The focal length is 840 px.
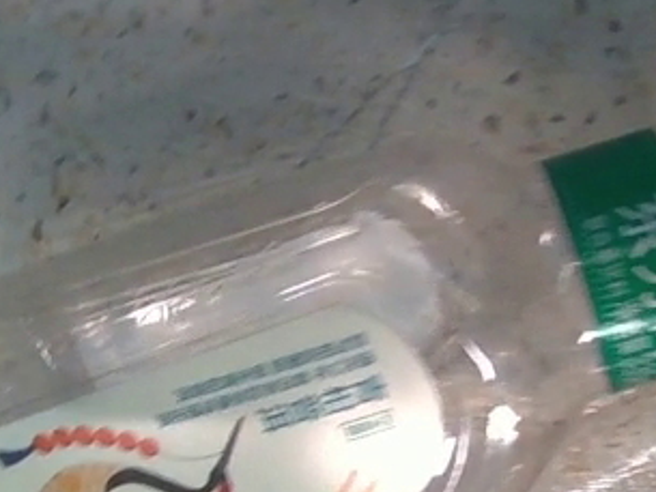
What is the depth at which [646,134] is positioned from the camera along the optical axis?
0.126m

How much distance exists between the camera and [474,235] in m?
0.116

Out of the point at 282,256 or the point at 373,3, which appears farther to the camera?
the point at 373,3

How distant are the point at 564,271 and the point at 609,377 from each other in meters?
0.019

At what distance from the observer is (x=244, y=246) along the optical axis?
0.119 meters

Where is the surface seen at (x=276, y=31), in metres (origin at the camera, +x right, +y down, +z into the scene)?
(-0.009, -0.039, 0.161)

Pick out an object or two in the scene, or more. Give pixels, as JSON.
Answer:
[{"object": "clear green-banded bottle", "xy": [289, 392]}]

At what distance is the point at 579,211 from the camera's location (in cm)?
11.9

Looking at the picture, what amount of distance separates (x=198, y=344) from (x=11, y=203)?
0.266 feet

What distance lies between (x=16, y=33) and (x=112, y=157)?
0.092 feet

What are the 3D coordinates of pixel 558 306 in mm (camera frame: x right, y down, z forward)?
(33, 9, 117)

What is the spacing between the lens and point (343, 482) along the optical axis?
0.119 meters

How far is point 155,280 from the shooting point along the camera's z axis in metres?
0.120

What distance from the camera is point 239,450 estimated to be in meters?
0.119

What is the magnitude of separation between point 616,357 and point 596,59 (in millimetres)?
62

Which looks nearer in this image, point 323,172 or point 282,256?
point 282,256

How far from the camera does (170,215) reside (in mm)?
174
